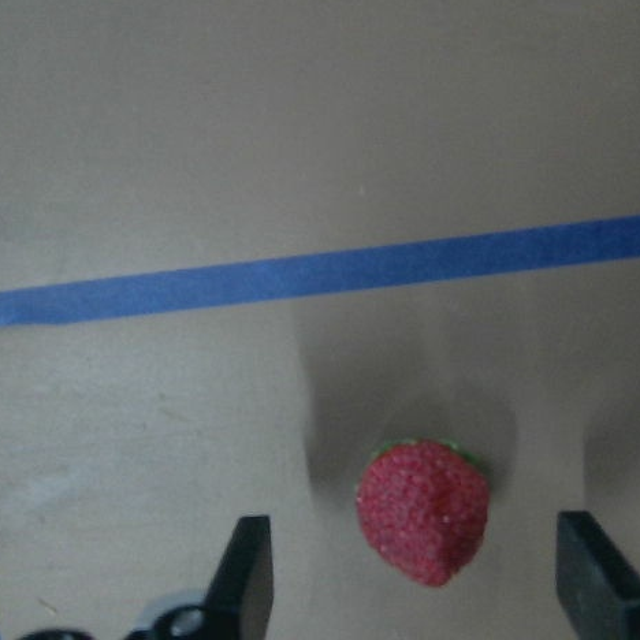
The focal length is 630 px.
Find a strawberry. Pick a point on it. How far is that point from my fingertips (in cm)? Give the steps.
Where the fingertips would meet: at (412, 542), depth ≈ 16.0 cm
Strawberry: at (421, 492), depth ≈ 14.0 cm
Ahead = object depth − fingertip depth = 14.0 − 16.0 = -2.0 cm
Right of the fingertips ≈ 0.1 cm
Down from the fingertips ≈ -1.8 cm
Straight-line distance = √(ahead² + right² + down²) = √((-2.0)² + 0.1² + (-1.8)²) = 2.7 cm
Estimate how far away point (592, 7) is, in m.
0.137
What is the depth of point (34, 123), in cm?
14.6
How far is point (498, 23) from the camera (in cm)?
13.8
